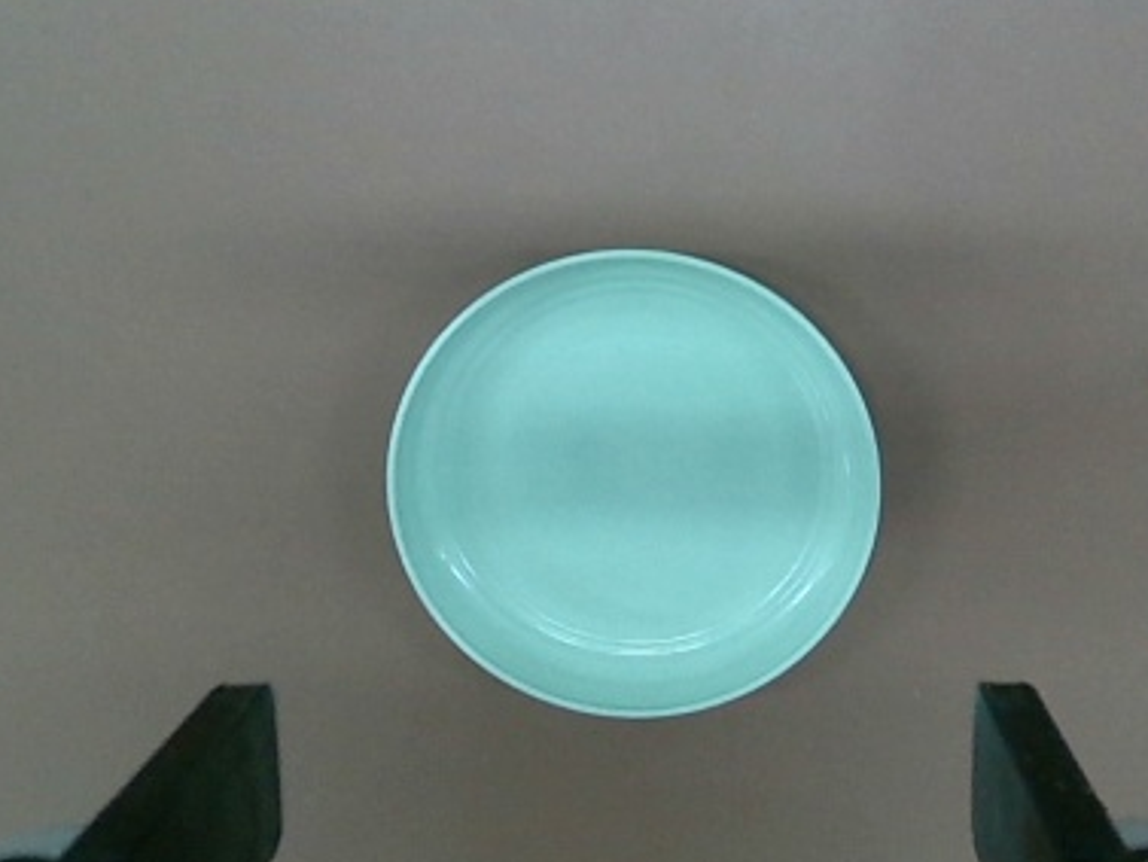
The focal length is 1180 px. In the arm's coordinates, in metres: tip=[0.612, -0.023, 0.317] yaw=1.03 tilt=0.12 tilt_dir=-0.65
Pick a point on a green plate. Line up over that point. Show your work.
Green plate: at (631, 479)
Going straight down, the gripper lands at: (686, 268)
Error right in the image ≈ -0.026 m
Error up in the image ≈ -0.094 m
Image right, in the arm's axes = (cos(yaw), sin(yaw)) = (cos(1.03), sin(1.03)) = (0.515, 0.857)
Image up, in the arm's axes = (-sin(yaw), cos(yaw)) = (-0.857, 0.515)
Move = error right × image right + error up × image up = -0.026 × (0.515, 0.857) + (-0.094) × (-0.857, 0.515) = (0.067, -0.071) m
New position = tip + move = (0.612, -0.023) + (0.067, -0.071) = (0.679, -0.094) m
Distance to move = √(0.067² + (-0.071)²) = 0.098 m
Lined up to begin with (within 0.02 m)? 0.098 ≥ 0.02, so no
